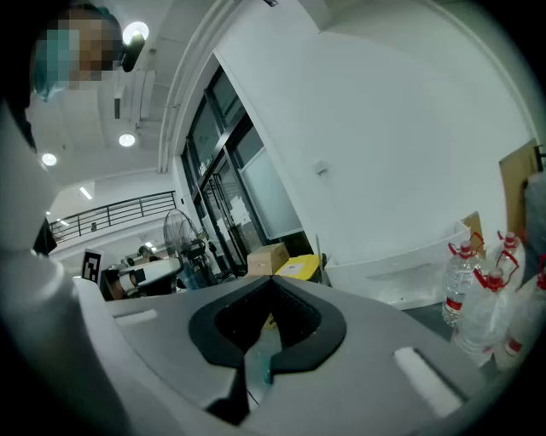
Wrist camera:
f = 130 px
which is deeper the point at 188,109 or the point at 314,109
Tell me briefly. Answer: The point at 188,109 is farther.
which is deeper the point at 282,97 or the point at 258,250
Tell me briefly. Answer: The point at 258,250 is farther.
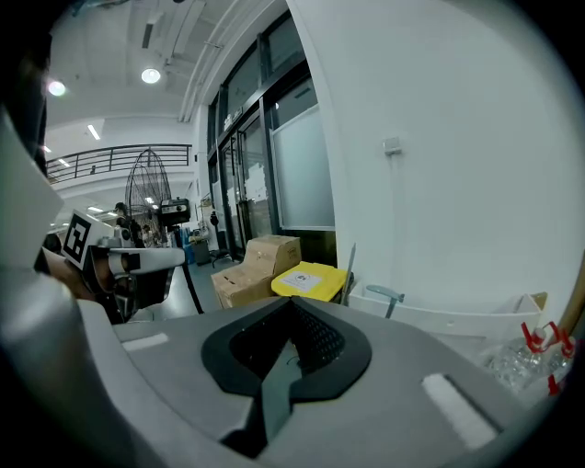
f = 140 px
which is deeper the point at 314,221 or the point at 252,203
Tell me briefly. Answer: The point at 252,203 is farther.
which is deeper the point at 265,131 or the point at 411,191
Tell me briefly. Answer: The point at 265,131 is farther.
